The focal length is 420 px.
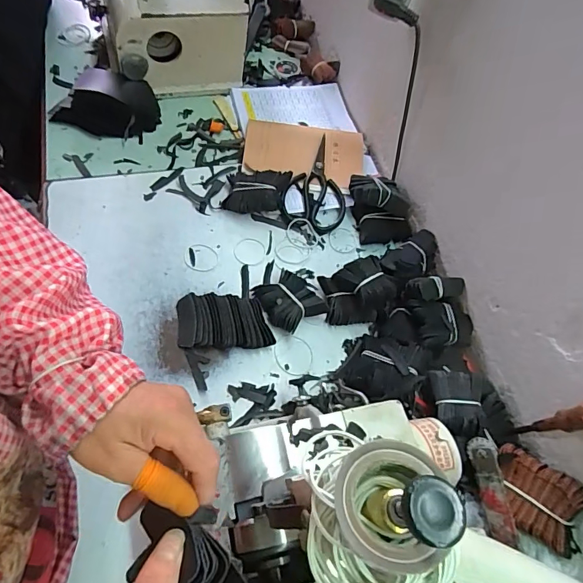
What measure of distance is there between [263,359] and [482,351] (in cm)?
28.8

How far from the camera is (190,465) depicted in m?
0.266

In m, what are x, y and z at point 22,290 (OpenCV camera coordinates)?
(-0.195, -0.002, 0.288)

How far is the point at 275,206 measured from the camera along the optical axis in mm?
638

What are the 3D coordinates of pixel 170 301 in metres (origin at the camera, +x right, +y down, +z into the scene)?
(-0.170, 0.011, 0.571)

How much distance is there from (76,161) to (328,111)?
0.466 m

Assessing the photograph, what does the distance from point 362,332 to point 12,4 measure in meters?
0.820

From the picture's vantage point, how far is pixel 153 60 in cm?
68.0

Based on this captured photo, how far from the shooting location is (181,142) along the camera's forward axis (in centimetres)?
68.9

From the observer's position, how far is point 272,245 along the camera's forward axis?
25.21 inches

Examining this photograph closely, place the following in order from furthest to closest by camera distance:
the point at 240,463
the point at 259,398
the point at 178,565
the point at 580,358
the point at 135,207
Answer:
the point at 135,207 > the point at 259,398 > the point at 580,358 > the point at 240,463 > the point at 178,565

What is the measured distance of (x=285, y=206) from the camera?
2.201ft

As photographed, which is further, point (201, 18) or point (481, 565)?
point (201, 18)

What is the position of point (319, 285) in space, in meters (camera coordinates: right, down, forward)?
(0.036, -0.011, 0.630)

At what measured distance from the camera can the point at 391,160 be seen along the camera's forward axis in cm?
70.9

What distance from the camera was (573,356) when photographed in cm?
46.1

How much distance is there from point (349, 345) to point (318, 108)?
0.472m

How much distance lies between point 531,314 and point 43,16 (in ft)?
3.154

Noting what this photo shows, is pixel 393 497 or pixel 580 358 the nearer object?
pixel 393 497

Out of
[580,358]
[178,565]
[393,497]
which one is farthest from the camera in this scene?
[580,358]

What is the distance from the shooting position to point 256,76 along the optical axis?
79.6 centimetres

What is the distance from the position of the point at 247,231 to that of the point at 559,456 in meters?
0.471

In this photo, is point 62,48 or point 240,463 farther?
point 62,48
